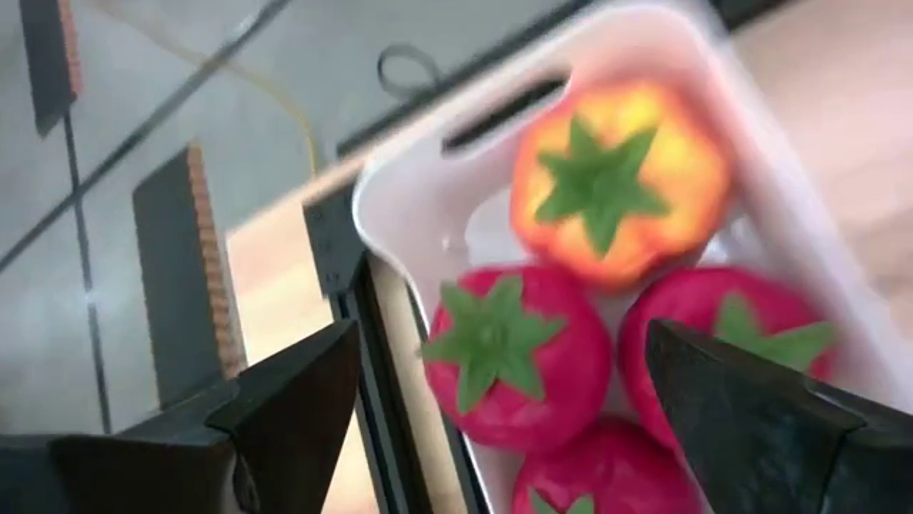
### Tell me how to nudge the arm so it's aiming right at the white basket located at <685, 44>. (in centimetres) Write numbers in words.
six centimetres to the right / seven centimetres up

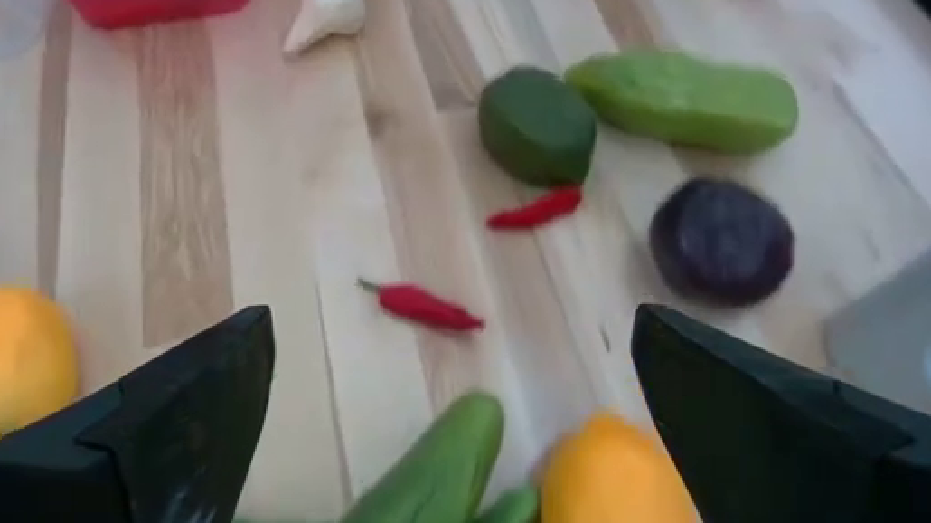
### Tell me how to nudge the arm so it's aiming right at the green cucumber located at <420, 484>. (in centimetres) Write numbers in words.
zero centimetres to the left / twelve centimetres down

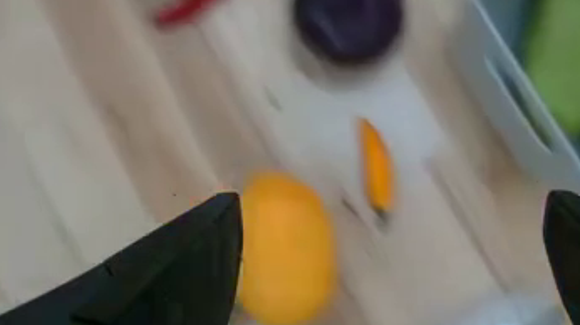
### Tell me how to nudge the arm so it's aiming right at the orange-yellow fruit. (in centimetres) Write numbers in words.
four centimetres to the left / nine centimetres down

